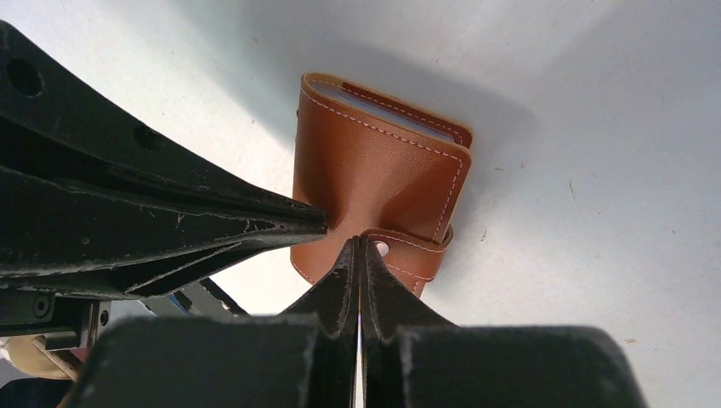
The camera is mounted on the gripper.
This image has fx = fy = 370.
The camera sees the spot at pixel x=546, y=211 at a depth of 14.3 centimetres.
Between the spot at pixel x=226, y=142 and the spot at pixel x=408, y=257, the nearer to the camera turns out to be the spot at pixel x=408, y=257.
The distance from the camera to the spot at pixel x=36, y=160 is 8.7 centimetres.
Looking through the camera, the spot at pixel x=386, y=128 is about 13.0 centimetres away.
As for the spot at pixel x=361, y=25 and the spot at pixel x=306, y=195, the farther away is the spot at pixel x=306, y=195.
